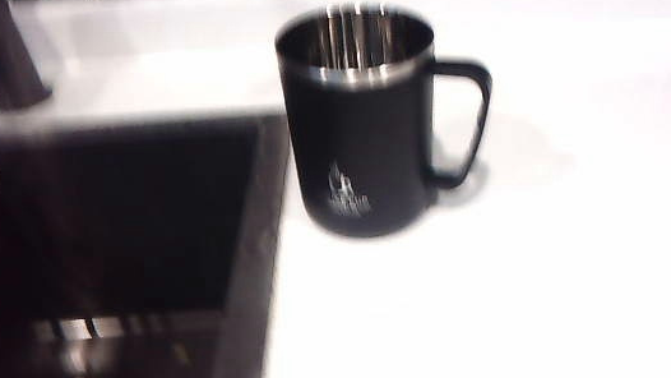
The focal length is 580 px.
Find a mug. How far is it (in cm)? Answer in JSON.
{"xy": [366, 121], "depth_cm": 29.2}
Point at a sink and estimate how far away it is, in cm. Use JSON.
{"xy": [115, 224], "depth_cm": 49.8}
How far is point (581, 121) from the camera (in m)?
0.433
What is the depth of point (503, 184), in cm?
38.3
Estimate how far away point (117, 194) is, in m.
0.480
